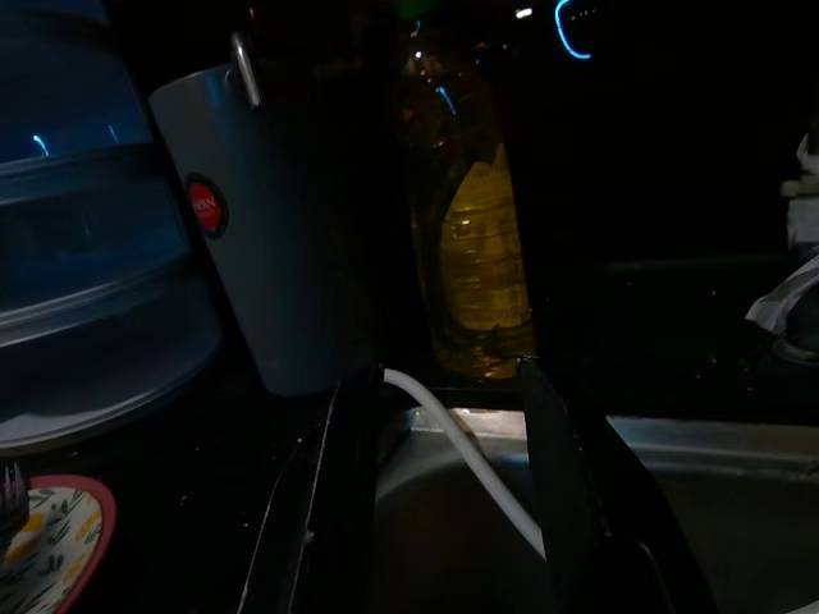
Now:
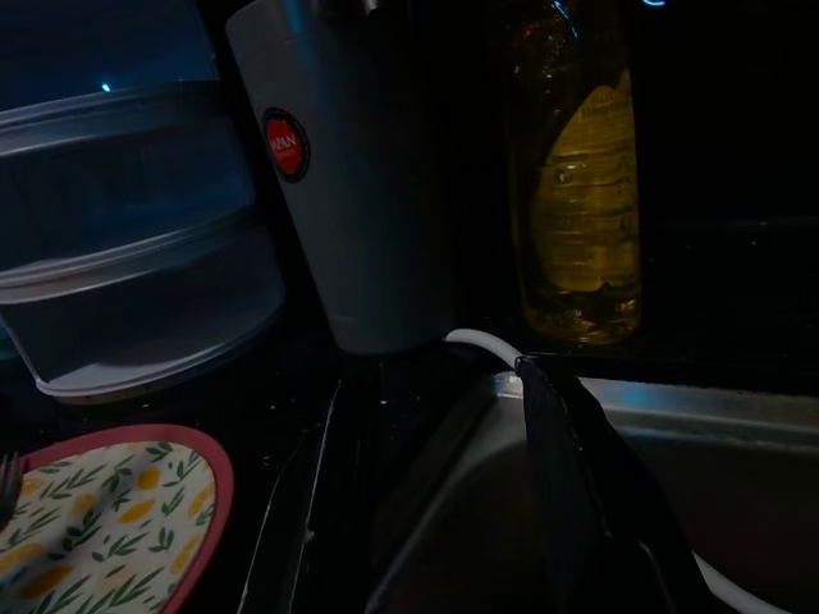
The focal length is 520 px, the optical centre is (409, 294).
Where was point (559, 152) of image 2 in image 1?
[455, 209]
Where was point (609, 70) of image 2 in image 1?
[489, 140]
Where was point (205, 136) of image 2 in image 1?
[139, 193]
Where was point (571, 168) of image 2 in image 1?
[466, 222]
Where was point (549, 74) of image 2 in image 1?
[439, 143]
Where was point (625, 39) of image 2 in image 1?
[499, 114]
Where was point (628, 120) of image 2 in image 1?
[508, 182]
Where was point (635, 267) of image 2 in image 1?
[525, 309]
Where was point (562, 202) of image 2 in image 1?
[460, 252]
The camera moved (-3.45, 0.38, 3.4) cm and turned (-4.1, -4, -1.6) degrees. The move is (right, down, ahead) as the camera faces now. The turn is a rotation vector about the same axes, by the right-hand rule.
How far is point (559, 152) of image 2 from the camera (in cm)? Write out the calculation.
Match in image 1: (455, 209)
Lens distortion: small
With the camera's turn undone = (455, 209) rotated by (4.1, 4, 1.6) degrees = (496, 171)
Disparity in x = 496 - 559 = -63 px
Pixels from centre = 496 - 409 = 87 px
Depth = (focal length · move right - pixels from centre · move ahead) / disparity = (520 · (-3.45) - 87 · 3.4) / (-63) = (-1794 - 295.8) / (-63) = -2089.8 / (-63) = 33.2 cm
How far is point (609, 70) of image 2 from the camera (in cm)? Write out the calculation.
Match in image 1: (489, 140)
Lens distortion: small
With the camera's turn undone = (489, 140) rotated by (4.1, 4, 1.6) degrees = (534, 99)
Disparity in x = 534 - 609 = -75 px
Pixels from centre = 534 - 409 = 125 px
Depth = (focal length · move right - pixels from centre · move ahead) / disparity = (520 · (-3.45) - 125 · 3.4) / (-75) = (-1794 - 425) / (-75) = -2219 / (-75) = 29.6 cm
